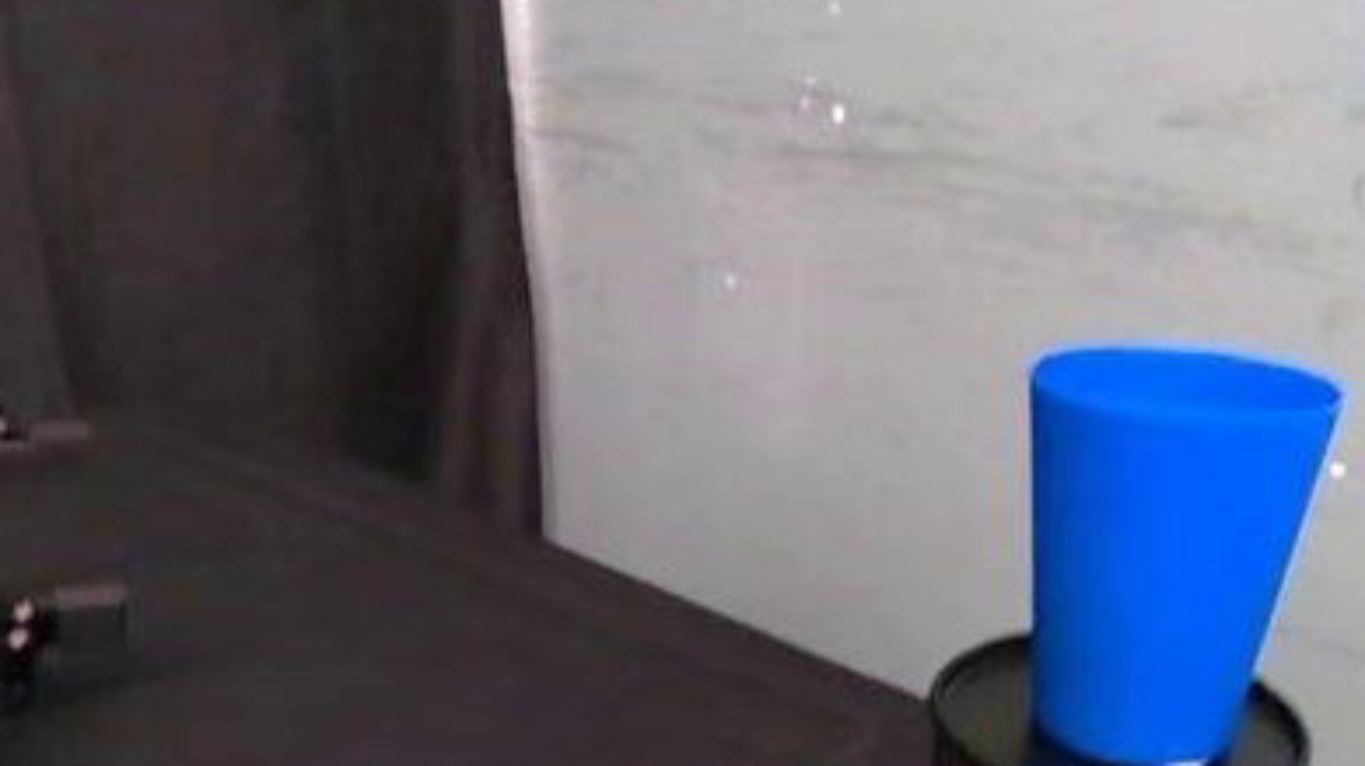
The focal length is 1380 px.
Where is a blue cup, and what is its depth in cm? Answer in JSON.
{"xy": [1181, 456], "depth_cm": 26.7}
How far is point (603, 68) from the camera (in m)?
0.972
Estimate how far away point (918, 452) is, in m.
0.849
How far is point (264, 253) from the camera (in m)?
0.926
